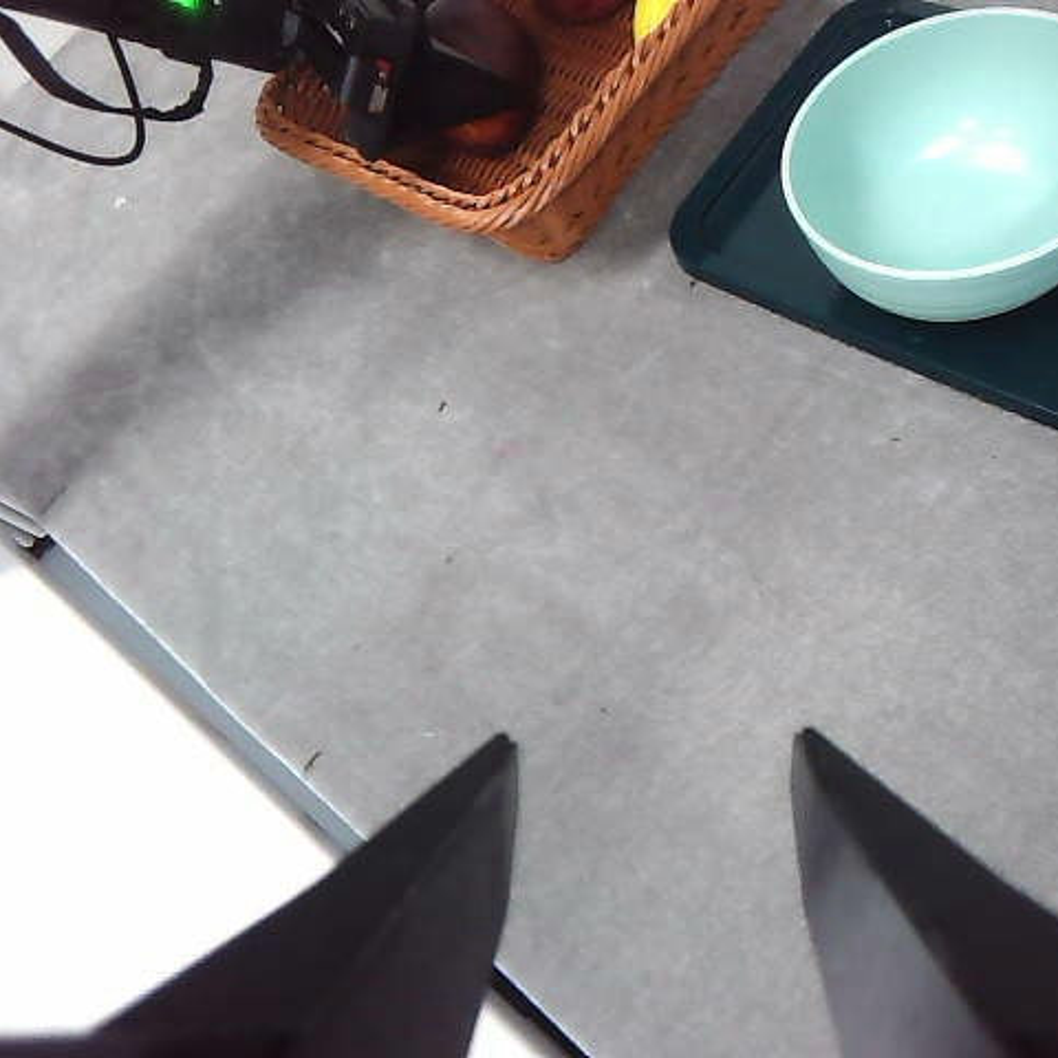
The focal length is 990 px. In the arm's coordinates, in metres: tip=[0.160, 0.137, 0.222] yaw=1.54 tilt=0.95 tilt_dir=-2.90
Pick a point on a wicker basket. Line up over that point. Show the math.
Wicker basket: pixel (616, 93)
Spot straight below the gripper: (892, 965)
Gap right in the image ≈ -0.062 m
Gap up in the image ≈ 0.315 m
Image right, in the arm's axes = (cos(yaw), sin(yaw)) = (cos(1.54), sin(1.54)) = (0.031, 1.000)
Image up, in the arm's axes = (-sin(yaw), cos(yaw)) = (-1.000, 0.031)
Move = gap right * image right + gap up * image up = -0.062 * (0.031, 1.000) + 0.315 * (-1.000, 0.031) = (-0.317, -0.052) m
Target = tip + move = (0.160, 0.137) + (-0.317, -0.052) = (-0.157, 0.085) m
Length of the move = sqrt((-0.317)^2 + (-0.052)^2) = 0.321 m
Lined up already (within 0.02 m)? 0.321 >= 0.02, so no
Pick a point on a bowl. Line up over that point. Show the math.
Bowl: pixel (964, 159)
Spot straight below the gripper: (892, 965)
Gap right in the image ≈ 0.064 m
Gap up in the image ≈ 0.285 m
Image right, in the arm's axes = (cos(yaw), sin(yaw)) = (cos(1.54), sin(1.54)) = (0.031, 1.000)
Image up, in the arm's axes = (-sin(yaw), cos(yaw)) = (-1.000, 0.031)
Move = gap right * image right + gap up * image up = 0.064 * (0.031, 1.000) + 0.285 * (-1.000, 0.031) = (-0.283, 0.073) m
Target = tip + move = (0.160, 0.137) + (-0.283, 0.073) = (-0.123, 0.210) m
Length of the move = sqrt((-0.283)^2 + 0.073^2) = 0.292 m
Lined up already (within 0.02 m)? 0.292 >= 0.02, so no
